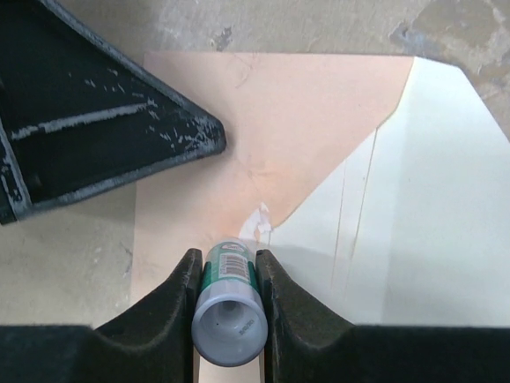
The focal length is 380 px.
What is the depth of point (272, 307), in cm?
10.8
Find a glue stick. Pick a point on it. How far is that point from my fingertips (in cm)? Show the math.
Where the fingertips would meet: pixel (229, 285), depth ≈ 14.8 cm
Glue stick: pixel (228, 324), depth ≈ 10.4 cm
Forward = object depth − fingertip depth = 10.4 − 14.8 = -4.4 cm
Right of the fingertips ≈ 0.0 cm
Down from the fingertips ≈ 0.3 cm
Straight-line distance = √(forward² + right² + down²) = √((-4.4)² + 0.0² + 0.3²) = 4.4 cm
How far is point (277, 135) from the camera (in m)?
0.16
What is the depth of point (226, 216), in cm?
16.7
